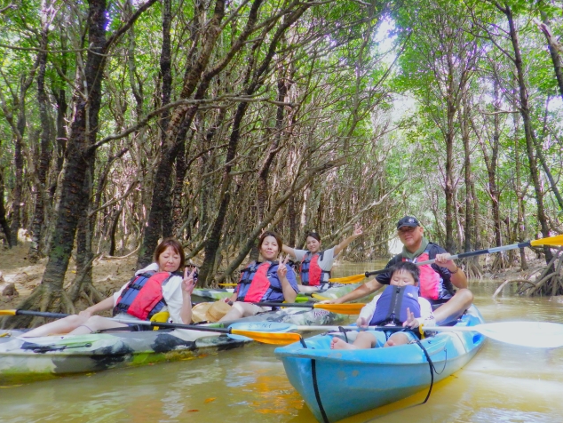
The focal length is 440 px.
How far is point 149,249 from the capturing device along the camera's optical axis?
5415 mm

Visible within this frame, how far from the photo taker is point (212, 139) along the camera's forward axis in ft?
24.2

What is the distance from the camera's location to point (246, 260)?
12396 mm

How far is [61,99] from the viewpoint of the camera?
28.0 ft

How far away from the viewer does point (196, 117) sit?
7.53 metres

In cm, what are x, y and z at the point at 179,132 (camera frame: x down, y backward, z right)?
(-94, -527, -121)

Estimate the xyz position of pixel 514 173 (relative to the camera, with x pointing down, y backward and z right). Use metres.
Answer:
(-1.28, -14.58, 7.90)

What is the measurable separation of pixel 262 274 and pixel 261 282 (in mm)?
93

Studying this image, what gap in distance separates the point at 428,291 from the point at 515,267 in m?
9.77

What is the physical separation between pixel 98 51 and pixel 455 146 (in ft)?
47.0

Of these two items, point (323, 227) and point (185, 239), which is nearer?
point (185, 239)

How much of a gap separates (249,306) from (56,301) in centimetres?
202

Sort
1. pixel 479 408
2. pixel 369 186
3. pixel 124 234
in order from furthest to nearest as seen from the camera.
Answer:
pixel 369 186
pixel 124 234
pixel 479 408

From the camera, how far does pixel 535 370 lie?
3539 millimetres

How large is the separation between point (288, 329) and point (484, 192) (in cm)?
1656

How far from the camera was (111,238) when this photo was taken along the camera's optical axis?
33.6ft

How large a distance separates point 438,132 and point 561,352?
430 inches

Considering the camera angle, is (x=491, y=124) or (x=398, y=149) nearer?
(x=491, y=124)

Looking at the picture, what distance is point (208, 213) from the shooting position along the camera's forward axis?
8208 mm

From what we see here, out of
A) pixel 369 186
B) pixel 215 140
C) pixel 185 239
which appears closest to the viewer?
pixel 215 140

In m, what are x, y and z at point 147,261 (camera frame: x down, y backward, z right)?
(0.62, -5.42, -1.65)

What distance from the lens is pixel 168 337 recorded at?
12.4 ft
